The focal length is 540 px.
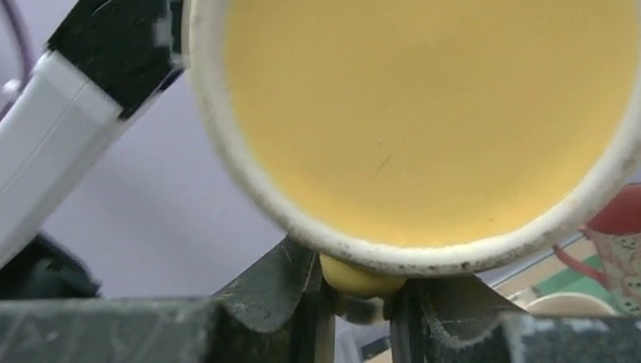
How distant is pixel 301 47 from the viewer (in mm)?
70

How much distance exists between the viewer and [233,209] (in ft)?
2.282

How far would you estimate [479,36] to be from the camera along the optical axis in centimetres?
6.7

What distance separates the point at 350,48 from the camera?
70 mm

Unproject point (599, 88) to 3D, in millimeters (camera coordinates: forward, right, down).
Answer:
(65, 36, -12)

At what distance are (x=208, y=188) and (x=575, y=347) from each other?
668mm

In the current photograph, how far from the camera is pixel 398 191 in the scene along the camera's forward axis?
0.072 metres

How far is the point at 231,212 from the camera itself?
27.42 inches

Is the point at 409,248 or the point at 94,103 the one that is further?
the point at 94,103

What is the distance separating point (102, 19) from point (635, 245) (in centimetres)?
48.0

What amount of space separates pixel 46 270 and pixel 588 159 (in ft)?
1.399

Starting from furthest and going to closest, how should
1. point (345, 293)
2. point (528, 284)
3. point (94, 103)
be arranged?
point (528, 284) > point (94, 103) > point (345, 293)

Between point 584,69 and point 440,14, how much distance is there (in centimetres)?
2.0

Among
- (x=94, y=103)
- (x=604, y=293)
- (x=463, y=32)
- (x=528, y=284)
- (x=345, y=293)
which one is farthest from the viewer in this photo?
(x=528, y=284)

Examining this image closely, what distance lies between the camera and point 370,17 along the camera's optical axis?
68 mm

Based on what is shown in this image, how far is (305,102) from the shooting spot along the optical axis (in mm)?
72

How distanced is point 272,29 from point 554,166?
0.135 feet

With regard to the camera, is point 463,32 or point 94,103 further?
point 94,103

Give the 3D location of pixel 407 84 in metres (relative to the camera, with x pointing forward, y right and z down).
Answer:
(0.070, 0.012, -0.013)

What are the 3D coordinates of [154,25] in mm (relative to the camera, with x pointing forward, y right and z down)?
(280, -85, -81)

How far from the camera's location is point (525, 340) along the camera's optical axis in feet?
0.106

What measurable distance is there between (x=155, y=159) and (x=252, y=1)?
2.042 feet

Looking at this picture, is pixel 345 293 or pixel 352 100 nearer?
pixel 352 100
